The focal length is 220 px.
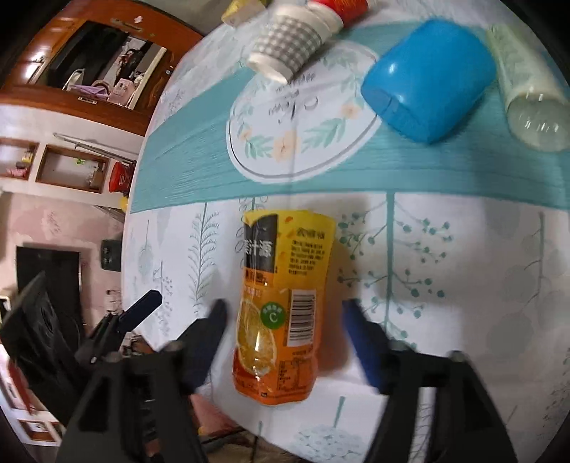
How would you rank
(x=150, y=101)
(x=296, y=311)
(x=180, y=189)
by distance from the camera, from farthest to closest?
(x=150, y=101)
(x=180, y=189)
(x=296, y=311)

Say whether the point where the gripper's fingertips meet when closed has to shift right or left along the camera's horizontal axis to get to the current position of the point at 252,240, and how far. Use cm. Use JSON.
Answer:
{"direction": "left", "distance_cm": 2.0}

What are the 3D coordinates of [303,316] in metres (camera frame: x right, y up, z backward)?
(0.010, -0.041, -0.120)

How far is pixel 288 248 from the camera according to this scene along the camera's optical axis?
0.386ft

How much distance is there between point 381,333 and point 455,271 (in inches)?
3.03

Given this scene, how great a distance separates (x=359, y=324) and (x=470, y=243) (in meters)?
0.096

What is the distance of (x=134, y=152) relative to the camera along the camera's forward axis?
1286mm

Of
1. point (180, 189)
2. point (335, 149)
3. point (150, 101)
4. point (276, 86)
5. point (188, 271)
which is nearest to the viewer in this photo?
point (335, 149)

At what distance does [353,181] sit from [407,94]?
3.16 inches

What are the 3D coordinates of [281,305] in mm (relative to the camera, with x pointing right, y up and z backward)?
(-2, -33, -116)

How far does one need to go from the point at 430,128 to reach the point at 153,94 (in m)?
1.656

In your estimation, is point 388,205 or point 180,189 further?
point 180,189

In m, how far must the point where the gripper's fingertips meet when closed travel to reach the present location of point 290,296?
0.014

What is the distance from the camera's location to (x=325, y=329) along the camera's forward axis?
16.0 centimetres

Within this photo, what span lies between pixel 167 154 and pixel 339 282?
399mm

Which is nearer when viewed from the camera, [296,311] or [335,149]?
[296,311]

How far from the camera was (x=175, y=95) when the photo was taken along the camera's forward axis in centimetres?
41.2

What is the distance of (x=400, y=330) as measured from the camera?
0.419ft

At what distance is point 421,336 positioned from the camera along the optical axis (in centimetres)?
11.9

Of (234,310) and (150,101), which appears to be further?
(150,101)

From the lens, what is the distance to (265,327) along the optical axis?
0.116m

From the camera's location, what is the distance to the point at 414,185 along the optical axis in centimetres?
13.1

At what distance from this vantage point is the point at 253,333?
118mm

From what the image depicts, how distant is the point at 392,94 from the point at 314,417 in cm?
25.6

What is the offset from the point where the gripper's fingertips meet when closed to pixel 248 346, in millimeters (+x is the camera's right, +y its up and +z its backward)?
(-24, -23, 11)

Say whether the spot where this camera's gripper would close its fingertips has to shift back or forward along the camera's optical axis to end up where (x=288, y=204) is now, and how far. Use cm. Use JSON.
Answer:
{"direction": "forward", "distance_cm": 6.0}

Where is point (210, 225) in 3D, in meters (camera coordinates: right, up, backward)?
(-0.089, 0.023, -0.248)
